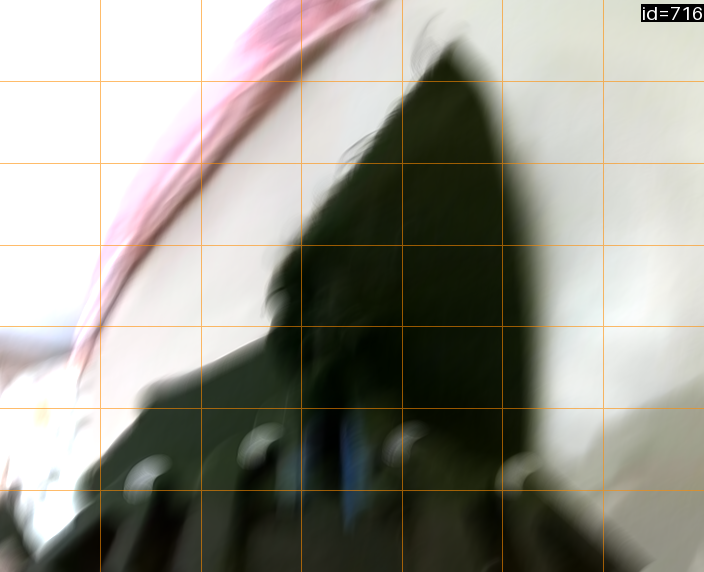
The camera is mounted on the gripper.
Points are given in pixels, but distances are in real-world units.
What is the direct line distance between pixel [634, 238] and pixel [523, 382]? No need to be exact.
0.09m
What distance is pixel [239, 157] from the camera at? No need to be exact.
0.43m
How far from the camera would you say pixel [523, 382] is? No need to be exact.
0.15m
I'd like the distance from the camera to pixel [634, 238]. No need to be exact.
0.13m
